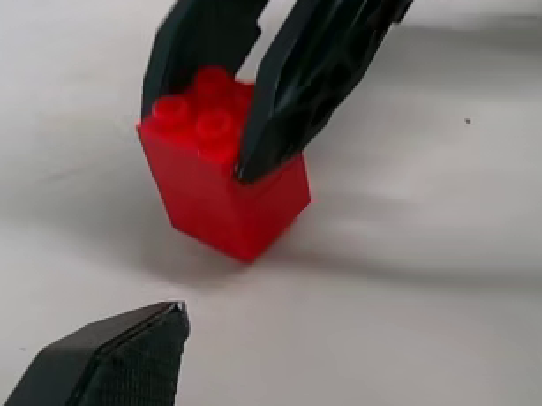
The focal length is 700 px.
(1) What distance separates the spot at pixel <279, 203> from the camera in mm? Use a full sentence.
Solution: The camera sees the spot at pixel <279, 203> at a depth of 200 mm.
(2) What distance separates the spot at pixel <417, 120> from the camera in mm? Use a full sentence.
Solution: The camera sees the spot at pixel <417, 120> at a depth of 252 mm.
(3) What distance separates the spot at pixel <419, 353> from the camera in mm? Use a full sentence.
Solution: The camera sees the spot at pixel <419, 353> at a depth of 167 mm.
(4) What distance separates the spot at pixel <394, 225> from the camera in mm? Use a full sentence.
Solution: The camera sees the spot at pixel <394, 225> at a depth of 209 mm.
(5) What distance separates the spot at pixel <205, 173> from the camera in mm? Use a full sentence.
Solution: The camera sees the spot at pixel <205, 173> at a depth of 181 mm.
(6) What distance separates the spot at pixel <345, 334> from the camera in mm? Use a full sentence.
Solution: The camera sees the spot at pixel <345, 334> at a depth of 177 mm.
